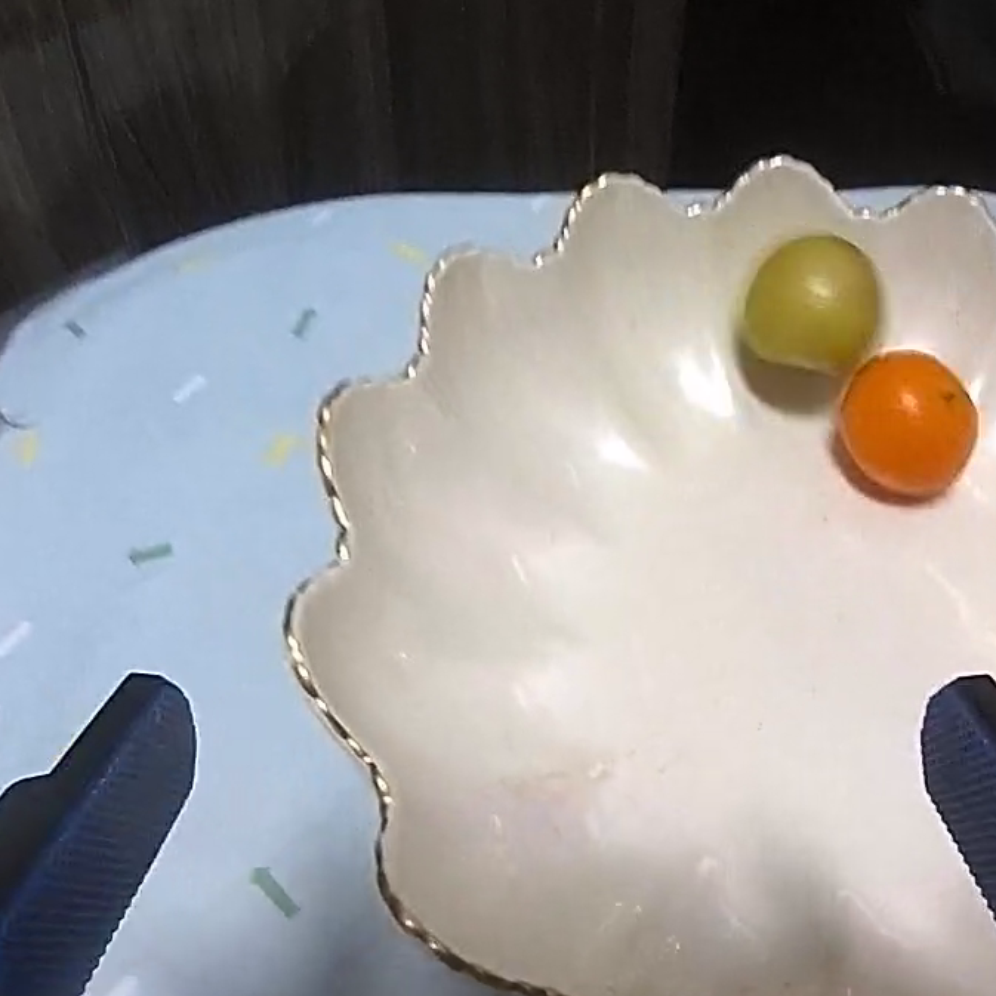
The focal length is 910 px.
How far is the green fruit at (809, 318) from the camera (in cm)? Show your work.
Actual size ≈ 4.1 cm
Endpoints: (801, 367), (825, 236)
Size in the image = √((825 − 801)² + (367 − 236)²) = 133 px
Depth = focal length × actual size / size in the image = 910 × 4.1 / 133 = 28.1 cm
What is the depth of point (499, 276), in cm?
26.7
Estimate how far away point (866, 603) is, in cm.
25.5
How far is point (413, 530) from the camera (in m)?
0.23
